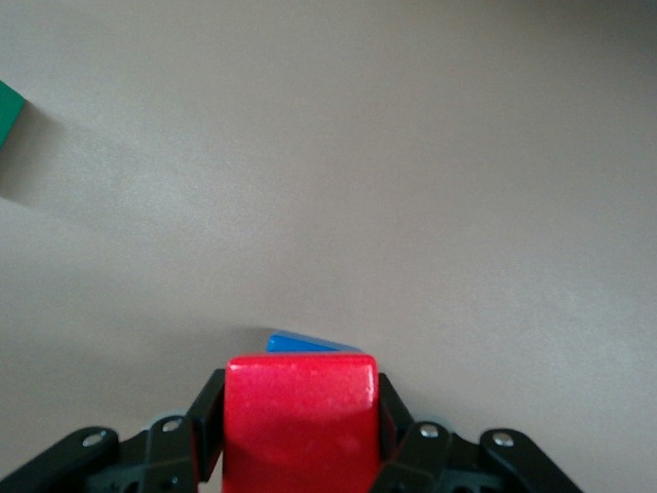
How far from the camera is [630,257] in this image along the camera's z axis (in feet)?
0.82

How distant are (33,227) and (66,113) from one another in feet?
0.23

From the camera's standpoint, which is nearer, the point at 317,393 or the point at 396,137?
the point at 317,393

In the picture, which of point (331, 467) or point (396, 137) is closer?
point (331, 467)

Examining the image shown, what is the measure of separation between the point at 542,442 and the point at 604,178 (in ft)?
0.56

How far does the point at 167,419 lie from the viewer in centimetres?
11.9

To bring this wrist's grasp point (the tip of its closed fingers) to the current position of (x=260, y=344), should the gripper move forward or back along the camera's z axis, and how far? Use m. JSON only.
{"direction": "forward", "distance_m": 0.060}

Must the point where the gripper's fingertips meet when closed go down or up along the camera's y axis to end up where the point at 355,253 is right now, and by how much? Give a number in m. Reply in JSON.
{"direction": "up", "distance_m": 0.057}

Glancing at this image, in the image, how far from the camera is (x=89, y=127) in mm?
231

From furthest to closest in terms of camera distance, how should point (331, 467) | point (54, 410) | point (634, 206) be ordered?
1. point (634, 206)
2. point (54, 410)
3. point (331, 467)

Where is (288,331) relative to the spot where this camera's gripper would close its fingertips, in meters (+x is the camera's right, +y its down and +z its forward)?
(-0.013, -0.013, 0.062)

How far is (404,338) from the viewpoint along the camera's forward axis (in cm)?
23.1

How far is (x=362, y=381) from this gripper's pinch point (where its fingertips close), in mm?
43

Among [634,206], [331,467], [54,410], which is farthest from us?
[634,206]

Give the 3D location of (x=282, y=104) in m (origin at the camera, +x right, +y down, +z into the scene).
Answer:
(-0.030, -0.088, 0.243)

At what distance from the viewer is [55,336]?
215 mm

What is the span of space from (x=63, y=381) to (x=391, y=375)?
0.18 meters

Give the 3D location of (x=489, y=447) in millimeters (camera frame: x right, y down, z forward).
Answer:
(41, 52, 103)

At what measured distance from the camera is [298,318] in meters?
0.23

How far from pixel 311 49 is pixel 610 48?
204 millimetres

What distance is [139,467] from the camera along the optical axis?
0.342ft

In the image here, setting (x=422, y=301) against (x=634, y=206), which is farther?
(x=634, y=206)

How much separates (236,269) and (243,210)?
0.115 ft

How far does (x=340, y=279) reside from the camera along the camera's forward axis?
232mm

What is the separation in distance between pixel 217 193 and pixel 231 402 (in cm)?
13.7

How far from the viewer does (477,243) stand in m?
0.24

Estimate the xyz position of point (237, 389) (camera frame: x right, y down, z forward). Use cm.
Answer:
(-3.0, 4.6, 12.8)
